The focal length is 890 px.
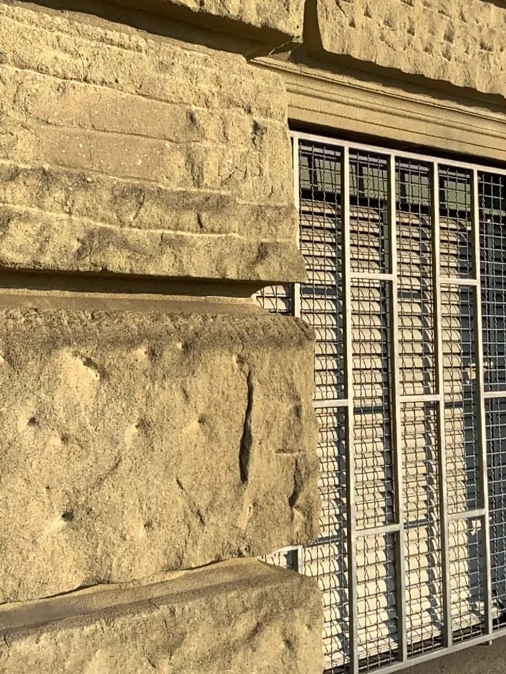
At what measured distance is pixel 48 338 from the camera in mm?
1423

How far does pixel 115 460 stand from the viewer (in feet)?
4.85

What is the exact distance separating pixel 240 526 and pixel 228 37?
3.61ft

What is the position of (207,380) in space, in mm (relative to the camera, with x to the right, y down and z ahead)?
(-81, 77, 1596)

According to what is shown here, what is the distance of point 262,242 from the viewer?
1.69 meters

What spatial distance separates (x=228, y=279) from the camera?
1.73 meters

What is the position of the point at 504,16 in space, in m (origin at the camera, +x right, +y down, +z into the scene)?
(0.81, -1.03, 2.79)

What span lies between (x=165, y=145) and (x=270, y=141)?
0.85 feet

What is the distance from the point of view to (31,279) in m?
1.50

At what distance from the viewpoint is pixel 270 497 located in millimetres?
1669

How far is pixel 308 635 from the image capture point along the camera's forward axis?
5.72 ft

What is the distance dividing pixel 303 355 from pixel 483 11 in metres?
1.56

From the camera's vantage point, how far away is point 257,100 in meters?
1.75

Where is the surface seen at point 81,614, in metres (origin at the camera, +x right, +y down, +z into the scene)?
(-0.28, 0.45, 1.51)

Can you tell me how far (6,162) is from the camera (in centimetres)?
140

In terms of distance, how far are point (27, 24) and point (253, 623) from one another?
1112 millimetres
